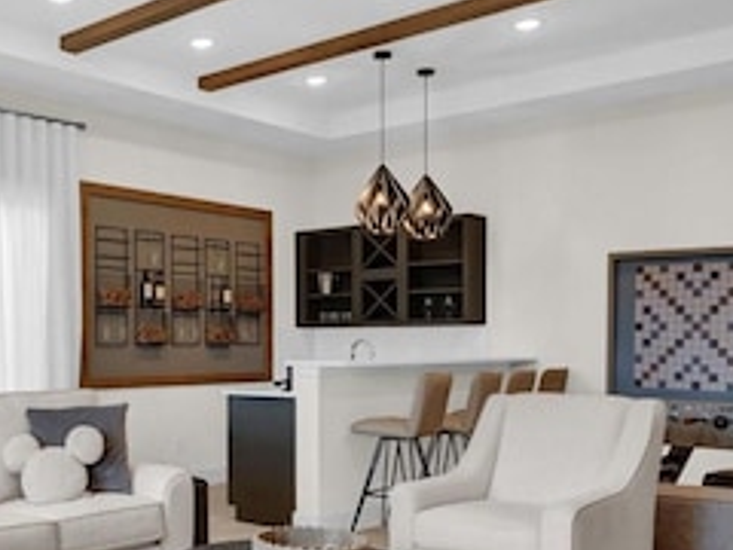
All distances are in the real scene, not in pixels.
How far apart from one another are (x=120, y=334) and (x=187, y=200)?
1173 millimetres

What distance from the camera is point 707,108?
683 cm

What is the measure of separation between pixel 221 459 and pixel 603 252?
121 inches

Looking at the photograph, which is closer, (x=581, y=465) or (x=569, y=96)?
(x=581, y=465)

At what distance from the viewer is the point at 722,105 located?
677 cm

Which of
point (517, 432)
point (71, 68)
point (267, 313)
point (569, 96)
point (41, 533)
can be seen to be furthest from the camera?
point (267, 313)

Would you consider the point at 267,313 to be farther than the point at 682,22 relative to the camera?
Yes

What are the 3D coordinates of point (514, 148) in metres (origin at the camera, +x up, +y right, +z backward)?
(0.89, 1.00, -7.49)

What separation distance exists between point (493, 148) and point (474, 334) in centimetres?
137

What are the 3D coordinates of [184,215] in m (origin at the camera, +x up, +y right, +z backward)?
(0.44, -1.34, -7.04)

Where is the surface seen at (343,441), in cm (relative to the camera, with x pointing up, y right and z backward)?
(-97, -15, -570)

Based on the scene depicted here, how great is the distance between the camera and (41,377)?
568 cm

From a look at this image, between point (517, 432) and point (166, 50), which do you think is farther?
point (166, 50)

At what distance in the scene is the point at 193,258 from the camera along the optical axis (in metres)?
7.11

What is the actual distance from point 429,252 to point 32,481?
14.0ft

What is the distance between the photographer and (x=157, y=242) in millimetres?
6785

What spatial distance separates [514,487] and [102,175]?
11.7ft

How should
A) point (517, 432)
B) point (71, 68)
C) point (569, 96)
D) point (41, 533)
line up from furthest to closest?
1. point (569, 96)
2. point (71, 68)
3. point (517, 432)
4. point (41, 533)

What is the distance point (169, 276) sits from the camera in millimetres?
6877

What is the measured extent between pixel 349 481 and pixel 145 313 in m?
1.96

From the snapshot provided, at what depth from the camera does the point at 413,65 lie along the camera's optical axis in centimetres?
643

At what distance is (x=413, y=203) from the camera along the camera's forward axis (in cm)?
632

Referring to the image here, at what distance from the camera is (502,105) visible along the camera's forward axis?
683 cm
